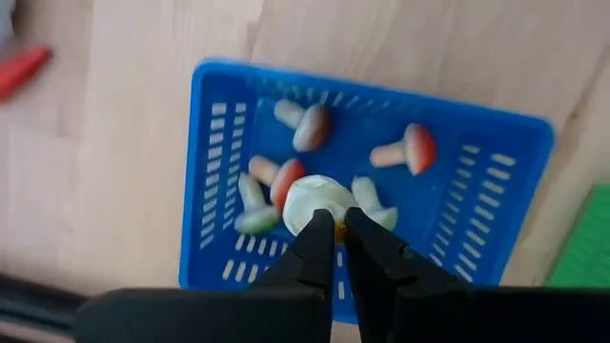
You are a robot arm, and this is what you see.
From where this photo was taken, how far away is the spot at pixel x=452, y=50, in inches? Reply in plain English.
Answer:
The z-distance from the camera to the spot at pixel x=452, y=50 is 6.8 in.
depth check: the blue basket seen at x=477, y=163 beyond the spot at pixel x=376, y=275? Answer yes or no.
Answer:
Yes.
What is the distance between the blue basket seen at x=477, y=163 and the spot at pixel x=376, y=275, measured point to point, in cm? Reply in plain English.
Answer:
Straight-line distance, the blue basket seen at x=477, y=163 to the spot at pixel x=376, y=275: 12.6 cm.
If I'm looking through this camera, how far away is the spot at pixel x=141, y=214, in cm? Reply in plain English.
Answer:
Looking through the camera, the spot at pixel x=141, y=214 is about 20.2 cm away.
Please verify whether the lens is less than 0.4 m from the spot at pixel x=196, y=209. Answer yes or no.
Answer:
Yes.
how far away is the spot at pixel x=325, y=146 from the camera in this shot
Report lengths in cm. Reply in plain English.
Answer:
The distance from the camera to the spot at pixel x=325, y=146 is 18.6 cm.
